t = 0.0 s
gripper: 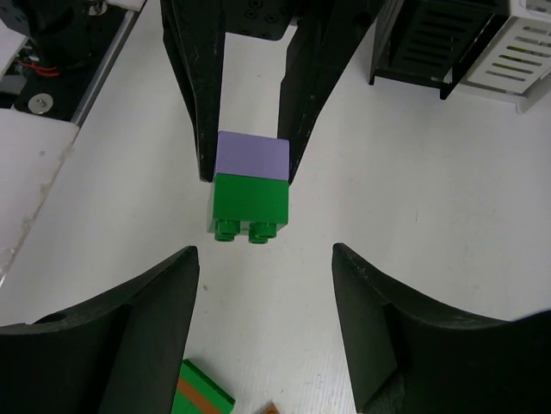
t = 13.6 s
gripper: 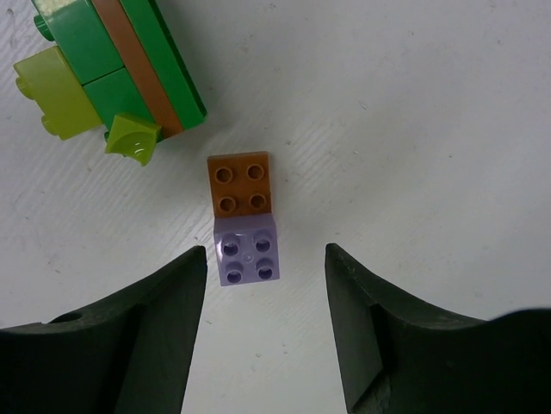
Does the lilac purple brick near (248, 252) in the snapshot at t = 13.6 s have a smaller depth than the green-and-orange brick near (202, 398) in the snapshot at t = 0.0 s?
Yes
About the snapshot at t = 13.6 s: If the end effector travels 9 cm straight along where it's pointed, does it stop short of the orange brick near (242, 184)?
No
